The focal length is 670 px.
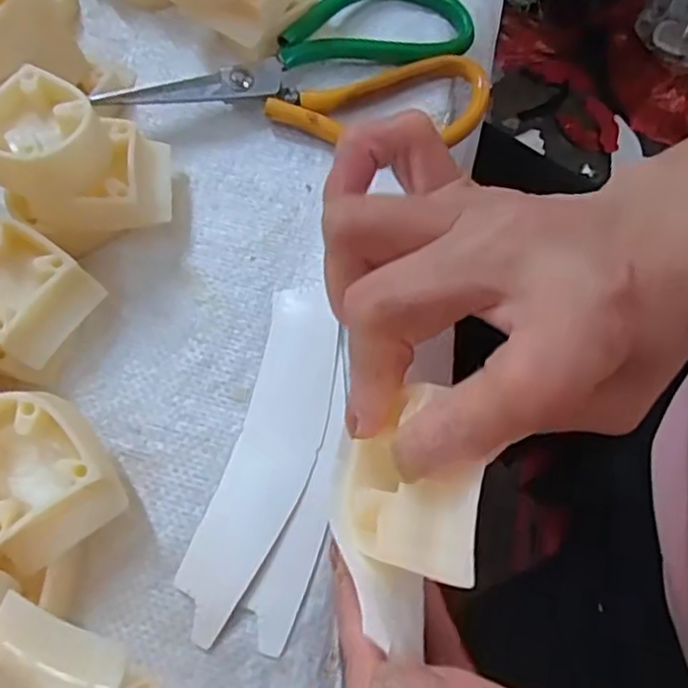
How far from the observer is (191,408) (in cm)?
29.1

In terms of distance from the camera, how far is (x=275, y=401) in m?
0.288

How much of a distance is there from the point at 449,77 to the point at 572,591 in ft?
0.897

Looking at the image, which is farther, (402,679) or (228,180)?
(228,180)

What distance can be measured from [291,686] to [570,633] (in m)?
0.159

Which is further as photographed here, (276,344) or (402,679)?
(276,344)

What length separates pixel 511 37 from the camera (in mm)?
1154

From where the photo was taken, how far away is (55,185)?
0.274 m

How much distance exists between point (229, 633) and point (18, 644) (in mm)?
82

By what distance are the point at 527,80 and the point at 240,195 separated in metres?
1.025

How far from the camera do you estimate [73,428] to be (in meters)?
0.254

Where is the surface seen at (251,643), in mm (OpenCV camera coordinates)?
(-35, 113, 259)

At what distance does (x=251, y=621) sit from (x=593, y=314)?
0.604 feet

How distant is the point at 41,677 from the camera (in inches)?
7.65

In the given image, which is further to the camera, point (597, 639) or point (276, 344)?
point (597, 639)

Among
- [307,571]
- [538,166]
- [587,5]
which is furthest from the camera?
[587,5]

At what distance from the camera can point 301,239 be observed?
0.313 metres

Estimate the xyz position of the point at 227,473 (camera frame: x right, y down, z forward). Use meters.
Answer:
(-0.048, 0.054, 0.281)

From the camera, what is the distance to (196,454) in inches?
11.20

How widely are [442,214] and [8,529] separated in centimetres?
19.1

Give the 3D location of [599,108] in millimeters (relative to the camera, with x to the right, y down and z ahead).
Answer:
(444, -408, 1129)

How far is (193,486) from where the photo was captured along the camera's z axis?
0.280 meters

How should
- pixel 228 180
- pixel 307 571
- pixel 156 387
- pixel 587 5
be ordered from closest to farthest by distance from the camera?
pixel 307 571 < pixel 156 387 < pixel 228 180 < pixel 587 5
